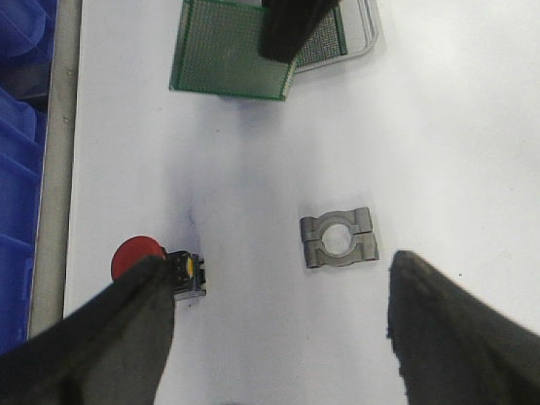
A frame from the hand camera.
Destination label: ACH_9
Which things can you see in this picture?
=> There is a grey clamp-like part with a hole, a red and black button-like part, a green mesh-patterned piece, blue bins and dark blurry gripper fingers.
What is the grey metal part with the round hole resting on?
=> It is resting on a plain white surface.
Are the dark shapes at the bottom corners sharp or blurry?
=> They are dark and blurry.
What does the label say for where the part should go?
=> The destination label says ACH_9.
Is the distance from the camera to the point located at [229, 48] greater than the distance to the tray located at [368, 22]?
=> No
